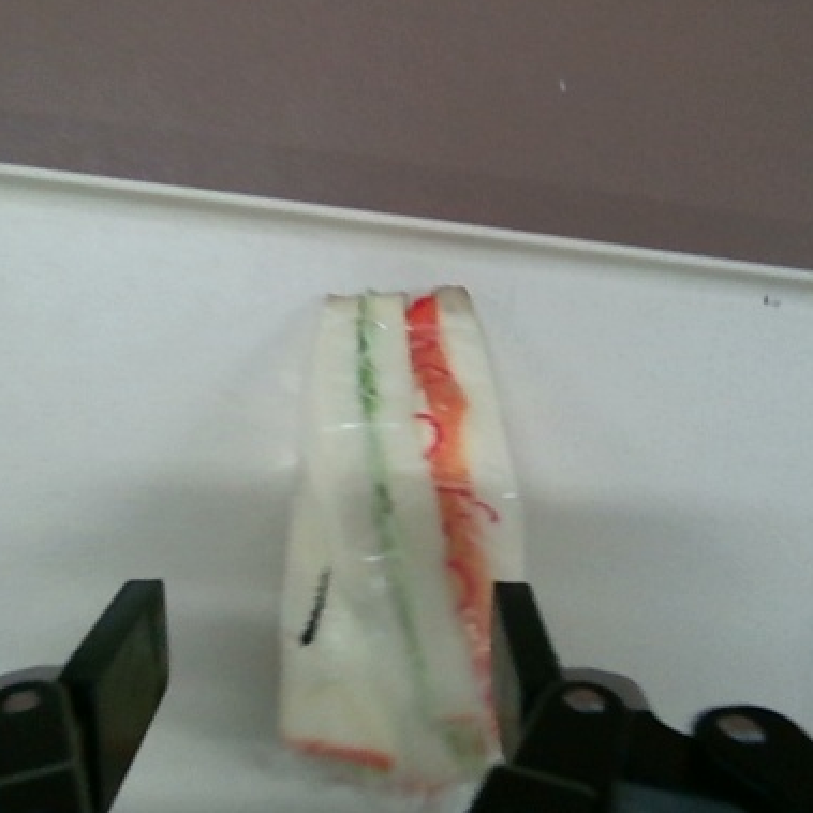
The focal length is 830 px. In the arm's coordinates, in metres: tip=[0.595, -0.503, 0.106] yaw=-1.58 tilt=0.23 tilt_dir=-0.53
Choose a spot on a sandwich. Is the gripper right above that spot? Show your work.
Sandwich: pixel (402, 530)
Spot straight below the gripper: (321, 550)
Offset right in the image: about 0.022 m
Offset up in the image: about 0.005 m
Image right, in the arm's axes = (cos(yaw), sin(yaw)) = (cos(-1.58), sin(-1.58)) = (-0.009, -1.000)
Image up, in the arm's axes = (-sin(yaw), cos(yaw)) = (1.000, -0.009)
Move = offset right * image right + offset up * image up = 0.022 * (-0.009, -1.000) + 0.005 * (1.000, -0.009) = (0.005, -0.022) m
Target = tip + move = (0.595, -0.503) + (0.005, -0.022) = (0.600, -0.525) m
Distance to move = sqrt(0.005^2 + (-0.022)^2) = 0.023 m
Lined up (within 0.02 m)? 0.023 >= 0.02, so no
